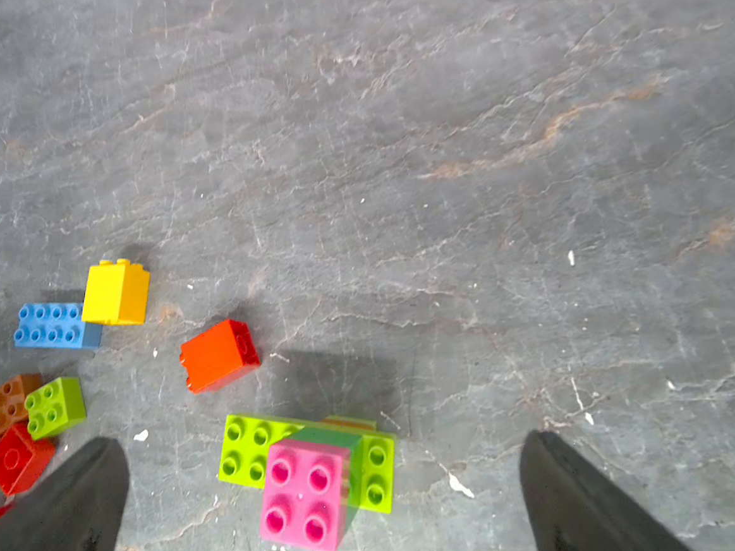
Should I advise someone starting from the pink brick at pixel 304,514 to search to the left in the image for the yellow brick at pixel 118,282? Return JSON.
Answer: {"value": "yes"}
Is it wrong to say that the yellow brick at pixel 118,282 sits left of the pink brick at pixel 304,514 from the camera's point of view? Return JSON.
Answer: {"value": "no"}
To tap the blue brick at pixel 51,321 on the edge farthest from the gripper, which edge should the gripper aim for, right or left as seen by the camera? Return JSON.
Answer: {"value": "left"}
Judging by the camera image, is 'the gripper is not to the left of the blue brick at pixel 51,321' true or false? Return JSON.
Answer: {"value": "true"}
